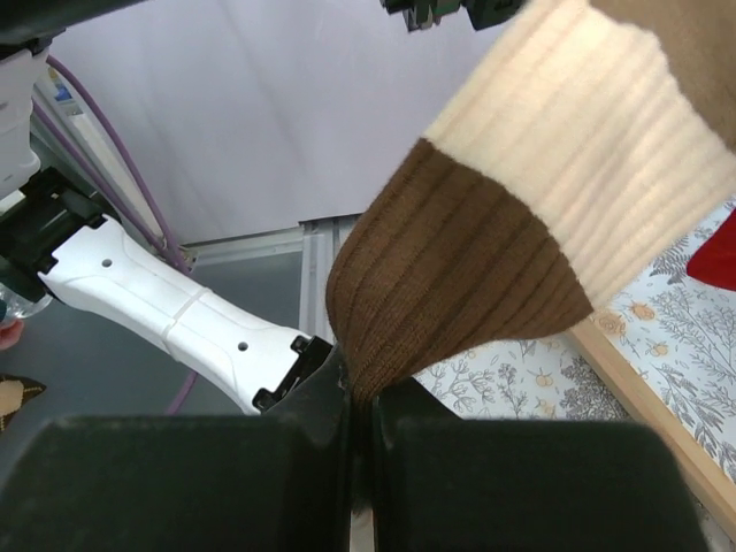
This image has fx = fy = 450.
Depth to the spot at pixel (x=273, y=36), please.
0.436 m.

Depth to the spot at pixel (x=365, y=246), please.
0.094 m.

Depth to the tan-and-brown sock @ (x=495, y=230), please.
0.091 m.

